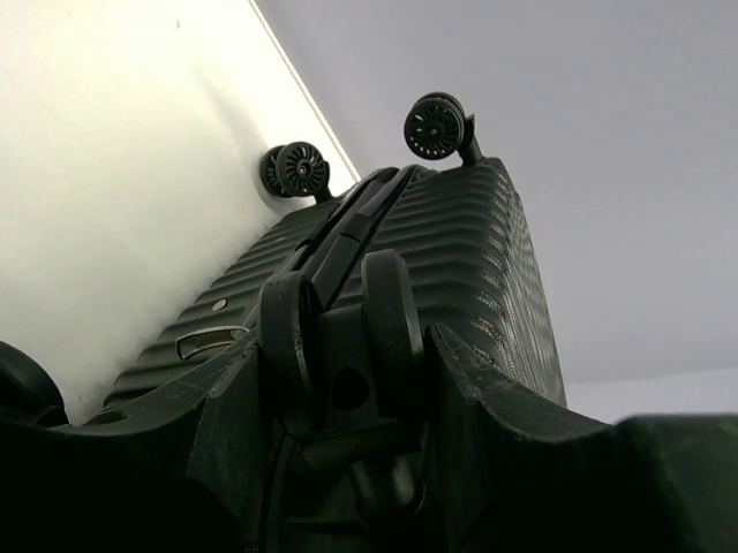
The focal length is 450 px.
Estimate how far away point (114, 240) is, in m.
0.282
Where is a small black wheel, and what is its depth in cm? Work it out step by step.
Location: (434, 123)
Opposite edges: (404, 128), (462, 128)
Size in pixels = 462 - 404 = 58 px
Physical size ~ 5.4 cm
Distance = focal length * physical size / size in pixels = 450 * 5.4 / 58 = 41.9 cm
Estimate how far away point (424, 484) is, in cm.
14.2
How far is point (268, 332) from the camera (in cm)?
12.0
